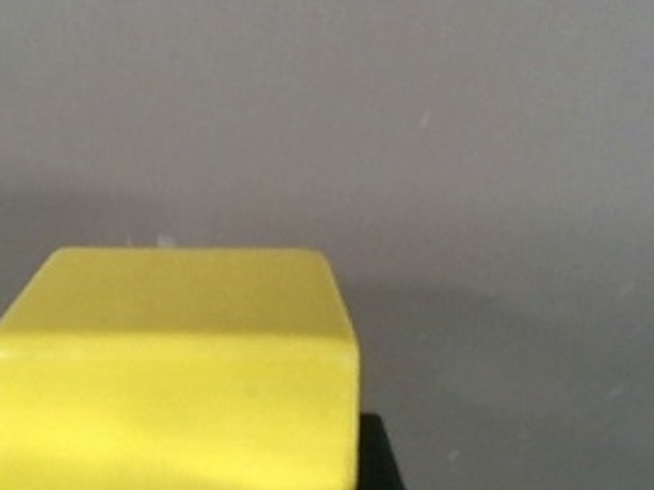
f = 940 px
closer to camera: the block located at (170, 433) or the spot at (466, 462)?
The block located at (170, 433) is in front.
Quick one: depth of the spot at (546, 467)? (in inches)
I'd say 10.1 in.
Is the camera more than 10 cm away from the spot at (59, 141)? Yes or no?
Yes
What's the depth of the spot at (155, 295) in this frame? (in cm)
Approximately 14.7 cm.
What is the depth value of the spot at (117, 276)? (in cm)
The spot at (117, 276) sits about 15.7 cm away.
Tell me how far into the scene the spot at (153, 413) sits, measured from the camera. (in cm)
It's roughly 12.9 cm from the lens.
